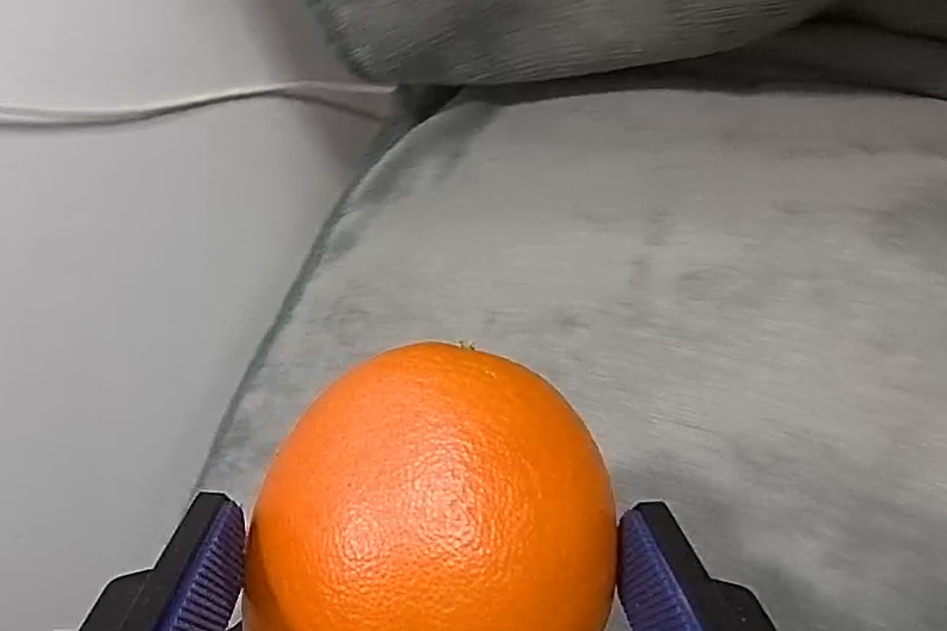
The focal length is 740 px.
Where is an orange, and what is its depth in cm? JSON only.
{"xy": [432, 517], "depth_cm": 9.9}
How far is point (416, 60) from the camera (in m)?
0.283
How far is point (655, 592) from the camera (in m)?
0.094
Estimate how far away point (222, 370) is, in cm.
35.0
